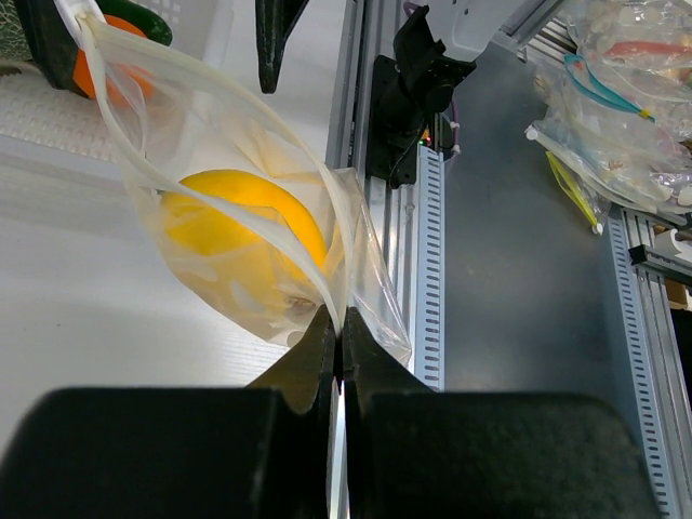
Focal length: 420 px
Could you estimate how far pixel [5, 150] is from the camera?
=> Its depth is about 28.3 centimetres.
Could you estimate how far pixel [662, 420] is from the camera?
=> Its depth is about 60.7 centimetres.
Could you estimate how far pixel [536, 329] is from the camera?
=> Its depth is about 56.5 centimetres.
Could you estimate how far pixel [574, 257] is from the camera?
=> Its depth is about 64.1 centimetres.
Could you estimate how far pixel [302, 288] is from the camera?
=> Its depth is about 15.0 centimetres.
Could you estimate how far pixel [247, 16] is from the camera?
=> Its depth is about 53.2 centimetres.
